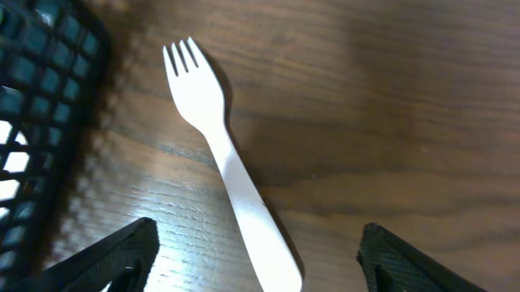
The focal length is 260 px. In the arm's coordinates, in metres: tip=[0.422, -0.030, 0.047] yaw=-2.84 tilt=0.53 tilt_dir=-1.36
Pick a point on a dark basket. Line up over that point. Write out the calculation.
Dark basket: at (54, 44)
Spot straight below the gripper: (252, 215)
Gap right in the image ~ -0.083 m
Gap up in the image ~ 0.076 m
Image right, in the arm's axes = (cos(yaw), sin(yaw)) = (cos(-2.84), sin(-2.84)) = (-0.955, -0.297)
Image up, in the arm's axes = (-sin(yaw), cos(yaw)) = (0.297, -0.955)
Move = gap right * image right + gap up * image up = -0.083 * (-0.955, -0.297) + 0.076 * (0.297, -0.955) = (0.102, -0.048) m
Target = tip + move = (0.422, -0.030) + (0.102, -0.048) = (0.524, -0.078) m
Length of the move = sqrt(0.102**2 + (-0.048)**2) = 0.113 m
Lined up to begin with (within 0.02 m)? 0.113 >= 0.02, so no
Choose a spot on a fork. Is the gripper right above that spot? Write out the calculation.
Fork: at (197, 94)
Spot straight below the gripper: (252, 215)
Gap right in the image ~ -0.032 m
Gap up in the image ~ 0.069 m
Image right, in the arm's axes = (cos(yaw), sin(yaw)) = (cos(-2.84), sin(-2.84)) = (-0.955, -0.297)
Image up, in the arm's axes = (-sin(yaw), cos(yaw)) = (0.297, -0.955)
Move = gap right * image right + gap up * image up = -0.032 * (-0.955, -0.297) + 0.069 * (0.297, -0.955) = (0.051, -0.056) m
Target = tip + move = (0.422, -0.030) + (0.051, -0.056) = (0.473, -0.086) m
Length of the move = sqrt(0.051**2 + (-0.056)**2) = 0.076 m
Lined up (within 0.02 m)? 0.076 >= 0.02, so no
